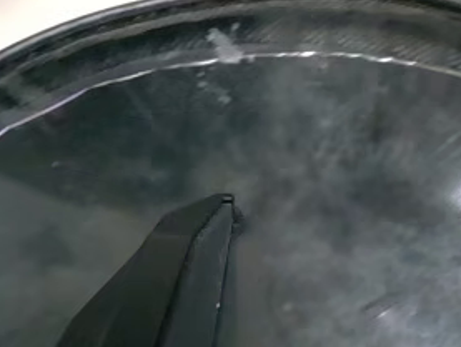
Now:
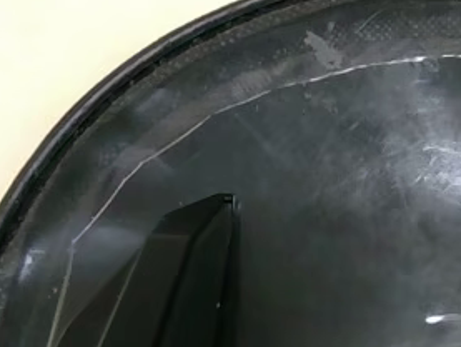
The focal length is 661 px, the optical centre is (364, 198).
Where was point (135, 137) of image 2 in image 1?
[15, 102]
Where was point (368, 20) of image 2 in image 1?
[272, 25]
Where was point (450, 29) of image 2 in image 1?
[349, 35]
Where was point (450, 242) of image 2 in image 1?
[325, 235]
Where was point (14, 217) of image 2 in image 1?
out of view
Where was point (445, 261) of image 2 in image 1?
[318, 253]
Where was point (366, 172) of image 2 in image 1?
[249, 159]
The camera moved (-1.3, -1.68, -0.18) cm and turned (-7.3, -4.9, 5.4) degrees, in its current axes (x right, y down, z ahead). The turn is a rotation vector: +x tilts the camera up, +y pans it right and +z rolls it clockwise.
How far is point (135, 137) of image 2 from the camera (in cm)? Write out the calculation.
In image 1: (15, 102)
Lens distortion: small
Corrected for the turn = (15, 102) rotated by (7.3, 4.9, -5.4) degrees = (66, 50)
Parallax in y = 50 - 137 = -87 px
Pixels from centre = 50 - 198 = -148 px
Depth = (focal length * move down - pixels from centre * move ahead) / parallax = (661 * (-1.68) - (-148) * (-0.18)) / (-87) = (-1110.48 - 26.64) / (-87) = -1137.12 / (-87) = 13.1 cm
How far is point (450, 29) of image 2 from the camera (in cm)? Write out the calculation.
In image 1: (349, 35)
Lens distortion: small
Corrected for the turn = (349, 35) rotated by (7.3, 4.9, -5.4) degrees = (386, -58)
Parallax in y = -58 - 29 = -87 px
Pixels from centre = -58 - 198 = -256 px
Depth = (focal length * move down - pixels from centre * move ahead) / parallax = (661 * (-1.68) - (-256) * (-0.18)) / (-87) = (-1110.48 - 46.08) / (-87) = -1156.56 / (-87) = 13.3 cm
